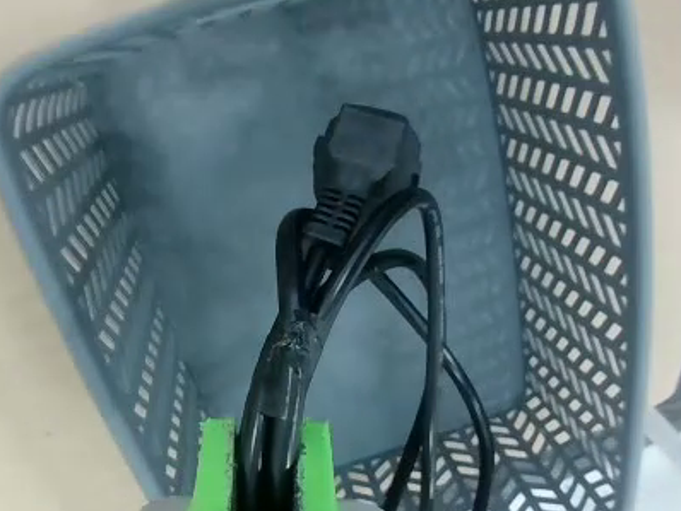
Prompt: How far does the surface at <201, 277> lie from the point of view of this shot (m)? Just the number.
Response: 0.328

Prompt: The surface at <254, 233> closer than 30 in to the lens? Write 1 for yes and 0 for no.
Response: 1

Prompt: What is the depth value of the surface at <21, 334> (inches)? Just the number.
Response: 12.7

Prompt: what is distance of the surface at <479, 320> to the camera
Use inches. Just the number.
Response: 14.7

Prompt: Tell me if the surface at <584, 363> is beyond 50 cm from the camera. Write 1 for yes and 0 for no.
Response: 0

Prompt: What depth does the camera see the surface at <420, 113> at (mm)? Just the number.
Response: 320

